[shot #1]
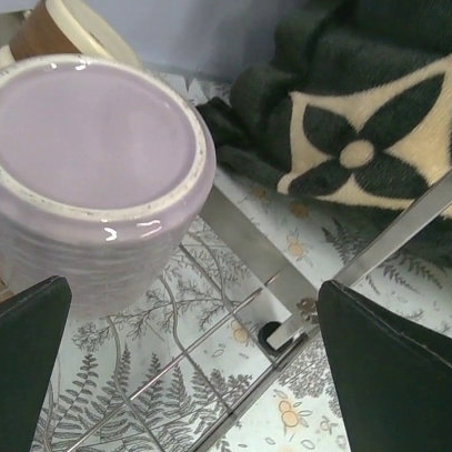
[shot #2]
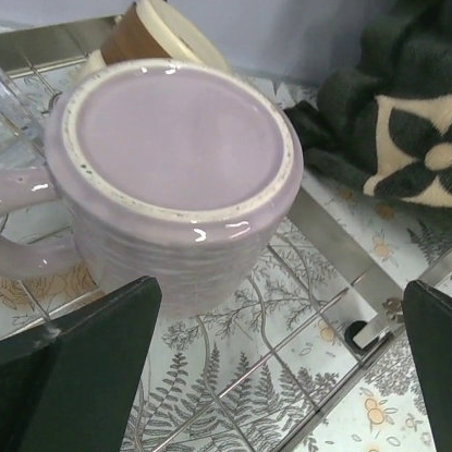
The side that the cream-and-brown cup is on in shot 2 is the left.
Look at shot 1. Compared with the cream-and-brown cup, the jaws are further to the right in the image.
